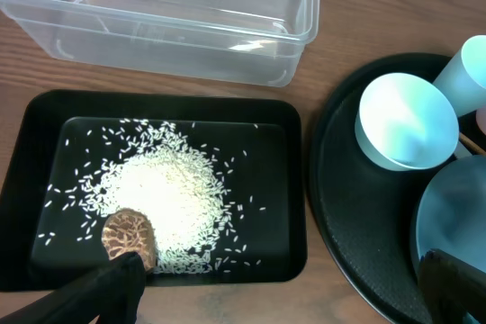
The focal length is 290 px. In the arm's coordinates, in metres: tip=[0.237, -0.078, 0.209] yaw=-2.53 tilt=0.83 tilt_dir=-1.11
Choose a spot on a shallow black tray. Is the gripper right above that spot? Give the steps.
Shallow black tray: at (66, 112)
Spot straight below the gripper: (246, 269)
Gap right in the image ≈ -0.202 m
Gap up in the image ≈ 0.155 m
Image right, in the arm's axes = (cos(yaw), sin(yaw)) = (cos(-2.53), sin(-2.53)) = (-0.819, -0.574)
Image up, in the arm's axes = (-sin(yaw), cos(yaw)) = (0.574, -0.819)
Move = gap right * image right + gap up * image up = -0.202 * (-0.819, -0.574) + 0.155 * (0.574, -0.819) = (0.254, -0.011) m
Goal = tip + move = (0.237, -0.078) + (0.254, -0.011) = (0.491, -0.089) m
Length of the move = sqrt(0.254^2 + (-0.011)^2) = 0.254 m
Lined up (within 0.02 m)? 0.254 >= 0.02, so no
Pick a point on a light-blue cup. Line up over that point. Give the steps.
Light-blue cup: at (483, 67)
Spot straight below the gripper: (246, 269)
Gap right in the image ≈ 0.272 m
Gap up in the image ≈ 0.232 m
Image right, in the arm's axes = (cos(yaw), sin(yaw)) = (cos(-2.53), sin(-2.53)) = (-0.819, -0.574)
Image up, in the arm's axes = (-sin(yaw), cos(yaw)) = (0.574, -0.819)
Move = gap right * image right + gap up * image up = 0.272 * (-0.819, -0.574) + 0.232 * (0.574, -0.819) = (-0.090, -0.346) m
Goal = tip + move = (0.237, -0.078) + (-0.090, -0.346) = (0.147, -0.424) m
Length of the move = sqrt((-0.090)^2 + (-0.346)^2) = 0.358 m
Lined up already (within 0.02 m)? 0.358 >= 0.02, so no
